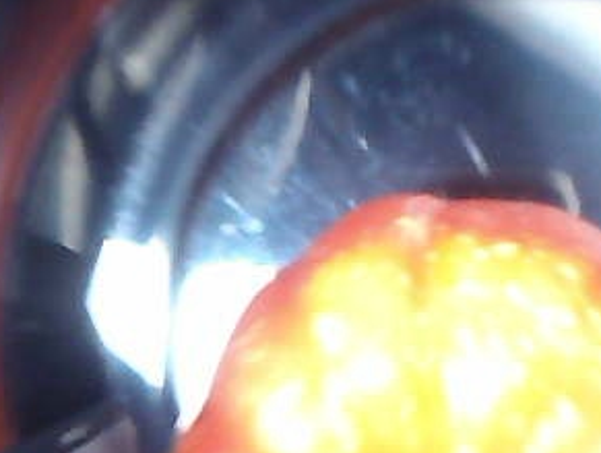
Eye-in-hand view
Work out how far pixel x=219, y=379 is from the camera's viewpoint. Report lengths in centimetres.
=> 10.7 cm
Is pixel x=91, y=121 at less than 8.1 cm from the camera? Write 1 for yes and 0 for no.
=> 0
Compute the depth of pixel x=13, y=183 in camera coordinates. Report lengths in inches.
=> 6.3 in
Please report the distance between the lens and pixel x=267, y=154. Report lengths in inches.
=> 7.0 in
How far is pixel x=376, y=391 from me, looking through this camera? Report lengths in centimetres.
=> 9.8 cm
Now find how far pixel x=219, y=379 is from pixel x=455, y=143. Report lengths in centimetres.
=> 8.4 cm
